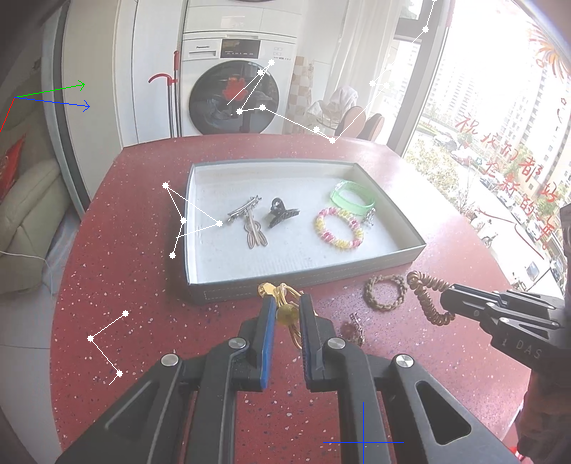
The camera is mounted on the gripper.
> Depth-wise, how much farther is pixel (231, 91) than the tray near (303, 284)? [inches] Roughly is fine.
27
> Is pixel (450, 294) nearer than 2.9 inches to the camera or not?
No
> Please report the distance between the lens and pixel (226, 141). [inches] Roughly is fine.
17
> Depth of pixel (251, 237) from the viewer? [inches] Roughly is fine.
10
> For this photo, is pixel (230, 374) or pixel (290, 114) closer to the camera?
pixel (230, 374)
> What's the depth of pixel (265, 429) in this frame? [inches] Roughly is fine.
5
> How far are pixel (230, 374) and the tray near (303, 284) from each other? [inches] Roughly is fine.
6
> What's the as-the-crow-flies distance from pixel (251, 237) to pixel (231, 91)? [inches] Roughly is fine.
41
